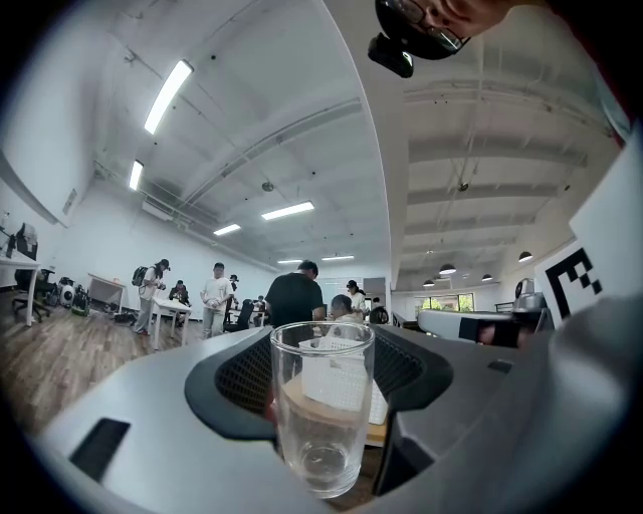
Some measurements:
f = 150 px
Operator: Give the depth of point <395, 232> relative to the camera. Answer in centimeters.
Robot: About 203 cm.
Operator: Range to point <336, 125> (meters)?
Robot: Looks like 1.98 m.
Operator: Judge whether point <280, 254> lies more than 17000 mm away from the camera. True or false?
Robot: false
